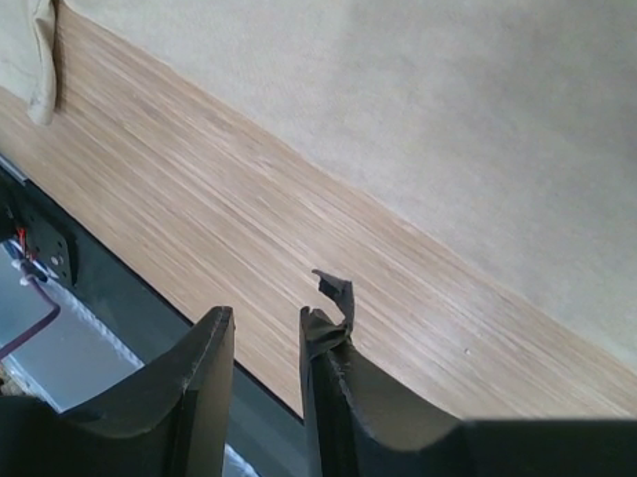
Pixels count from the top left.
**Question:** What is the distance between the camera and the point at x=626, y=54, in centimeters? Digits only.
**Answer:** 15.2

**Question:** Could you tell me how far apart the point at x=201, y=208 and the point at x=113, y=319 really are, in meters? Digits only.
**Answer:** 0.213

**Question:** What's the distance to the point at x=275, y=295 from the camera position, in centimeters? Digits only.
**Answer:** 30.8

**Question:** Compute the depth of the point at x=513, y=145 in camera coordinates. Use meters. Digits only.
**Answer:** 0.182

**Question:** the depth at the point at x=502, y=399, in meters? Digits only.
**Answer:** 0.242

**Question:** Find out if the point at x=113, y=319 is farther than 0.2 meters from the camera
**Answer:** yes

